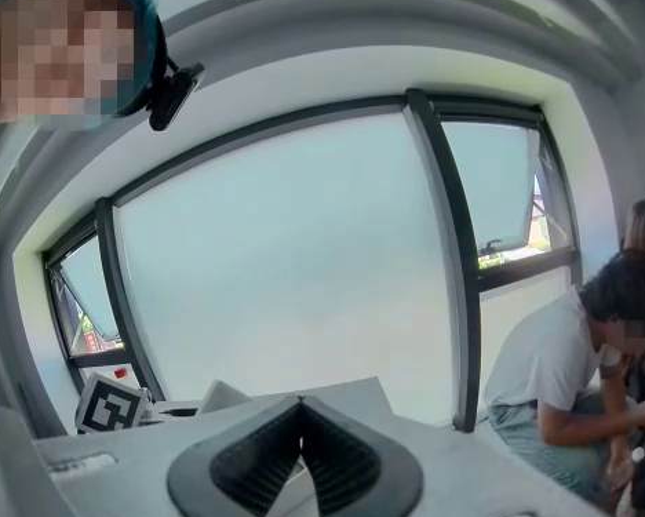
**So how far away from us is pixel <244, 366> in this picture? [centimetres]**
87.8

**What is the distance between the camera and pixel <438, 239>? [centimetres]**
90.6

**Where along the depth axis is pixel <287, 241>, counting from the camera? [centimetres]**
89.6

**In this image, is pixel <225, 280> over 150cm away from the camera? Return a boolean.**
false

**How far into the scene is pixel <155, 379>, counting from the camera? [centimetres]**
82.6

**Where along the depth axis is pixel <423, 214>, counting from the camera? [centimetres]**
91.0

**How far off is pixel <484, 338> from whoever took this picture? [centimetres]**
89.7

